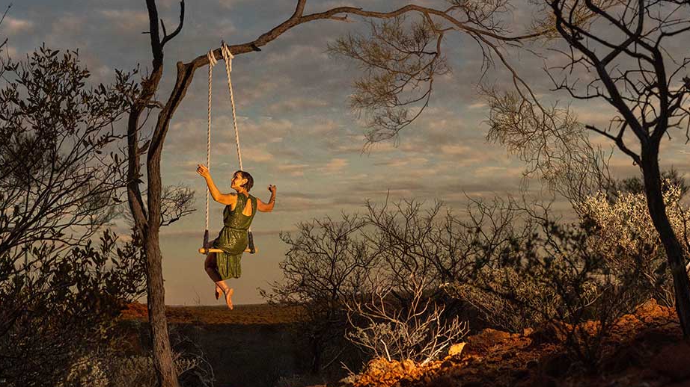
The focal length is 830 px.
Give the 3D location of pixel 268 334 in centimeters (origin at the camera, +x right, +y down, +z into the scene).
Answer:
(-208, 382, 2267)

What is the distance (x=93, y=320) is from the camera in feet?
22.3

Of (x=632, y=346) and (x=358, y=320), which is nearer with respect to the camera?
(x=632, y=346)

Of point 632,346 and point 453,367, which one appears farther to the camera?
point 453,367

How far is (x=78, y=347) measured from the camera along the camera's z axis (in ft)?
22.8

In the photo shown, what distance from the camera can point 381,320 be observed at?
1784 centimetres

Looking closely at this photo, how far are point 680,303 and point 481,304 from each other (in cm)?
799

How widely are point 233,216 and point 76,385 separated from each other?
8.90 feet

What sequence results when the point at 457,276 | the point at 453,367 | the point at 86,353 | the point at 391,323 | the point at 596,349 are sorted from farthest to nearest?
the point at 457,276
the point at 391,323
the point at 453,367
the point at 86,353
the point at 596,349

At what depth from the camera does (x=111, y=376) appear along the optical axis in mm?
12204

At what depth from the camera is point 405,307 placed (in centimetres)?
1536

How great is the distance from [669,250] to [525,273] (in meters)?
1.21

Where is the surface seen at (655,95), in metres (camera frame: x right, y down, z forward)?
(2.82, -0.89, 7.53)

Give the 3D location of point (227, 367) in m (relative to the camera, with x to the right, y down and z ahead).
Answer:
(-2.73, 4.02, 19.37)

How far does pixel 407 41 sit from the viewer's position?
534 inches

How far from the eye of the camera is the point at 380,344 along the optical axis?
13.4 meters

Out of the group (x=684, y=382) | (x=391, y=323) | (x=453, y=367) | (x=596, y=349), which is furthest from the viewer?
(x=391, y=323)

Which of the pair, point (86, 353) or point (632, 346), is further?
point (86, 353)

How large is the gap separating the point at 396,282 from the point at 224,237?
6.05 m

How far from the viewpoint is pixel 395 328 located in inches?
541

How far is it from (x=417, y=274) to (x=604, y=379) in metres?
10.6

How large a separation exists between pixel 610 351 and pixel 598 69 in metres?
2.45

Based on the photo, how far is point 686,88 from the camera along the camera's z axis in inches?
289
